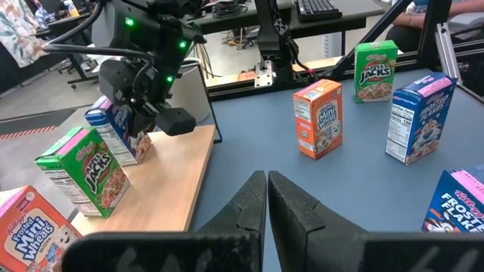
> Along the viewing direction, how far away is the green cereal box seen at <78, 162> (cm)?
Roughly 32.2 cm.
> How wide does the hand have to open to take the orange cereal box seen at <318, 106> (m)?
Roughly 0.080 m.
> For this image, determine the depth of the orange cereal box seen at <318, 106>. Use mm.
Roughly 386 mm.
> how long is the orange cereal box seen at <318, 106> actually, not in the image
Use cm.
Roughly 13.2 cm.
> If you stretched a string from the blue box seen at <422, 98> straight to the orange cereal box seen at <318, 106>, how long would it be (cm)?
Roughly 13.5 cm.
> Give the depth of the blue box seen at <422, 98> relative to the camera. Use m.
Roughly 0.322 m.
